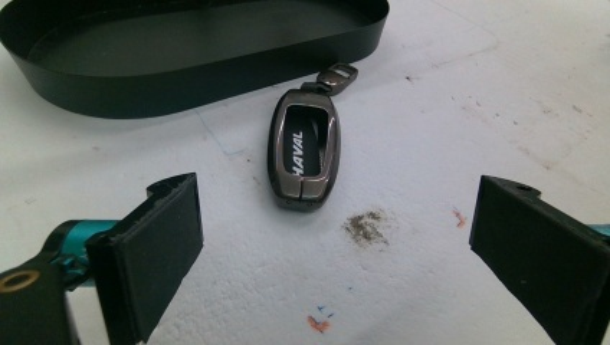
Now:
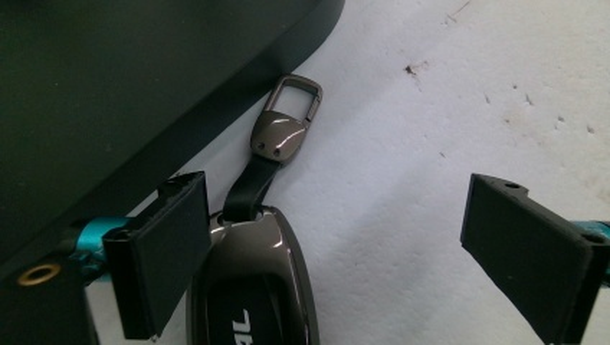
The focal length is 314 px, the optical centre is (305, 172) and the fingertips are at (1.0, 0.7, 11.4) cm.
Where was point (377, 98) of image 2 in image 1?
[386, 84]
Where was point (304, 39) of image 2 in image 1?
[351, 46]
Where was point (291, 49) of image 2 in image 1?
[343, 48]
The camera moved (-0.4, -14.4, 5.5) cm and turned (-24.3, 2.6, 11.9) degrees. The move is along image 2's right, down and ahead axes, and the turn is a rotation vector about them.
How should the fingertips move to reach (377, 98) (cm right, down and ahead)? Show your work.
In image 1: (386, 84)
Lens distortion: small
Without the rotation = (386, 84) rotated by (24.3, -2.6, -11.9) degrees = (349, -107)
Disparity in y = -107 - 98 = -205 px
Pixels from centre = -107 - 172 = -279 px
Depth = (focal length · move down - pixels from centre · move ahead) / disparity = (314 · (-14.4) - (-279) · 5.5) / (-205) = (-4521.6 - (-1534.5)) / (-205) = -2987.1 / (-205) = 14.6 cm
Right of the camera = (x - centre x) · depth / focal length = (377 - 305) · 14.6 / 314 = 3.3 cm
Down from the camera = (y - centre y) · depth / focal length = (98 - 172) · 14.6 / 314 = -3.4 cm
From the fingertips = (right, down, depth) - fingertips = (3.3, -3.4, 14.6) - (1.0, 0.7, 11.4) = (2.3, -4.1, 3.2) cm
If I closed now, would that point be between the fingertips? no
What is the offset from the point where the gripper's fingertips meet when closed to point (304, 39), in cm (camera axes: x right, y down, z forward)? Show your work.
In image 1: (351, 46)
Lens distortion: small
Without the rotation = (351, 46) rotated by (24.3, -2.6, -11.9) degrees = (297, -162)
Disparity in y = -162 - 39 = -201 px
Pixels from centre = -162 - 172 = -334 px
Depth = (focal length · move down - pixels from centre · move ahead) / disparity = (314 · (-14.4) - (-334) · 5.5) / (-201) = (-4521.6 - (-1837)) / (-201) = -2684.6 / (-201) = 13.4 cm
Right of the camera = (x - centre x) · depth / focal length = (304 - 305) · 13.4 / 314 = 0.0 cm
Down from the camera = (y - centre y) · depth / focal length = (39 - 172) · 13.4 / 314 = -5.7 cm
From the fingertips = (right, down, depth) - fingertips = (0.0, -5.7, 13.4) - (1.0, 0.7, 11.4) = (-1.0, -6.4, 2.0) cm
If I closed now, would that point be between the fingertips? no
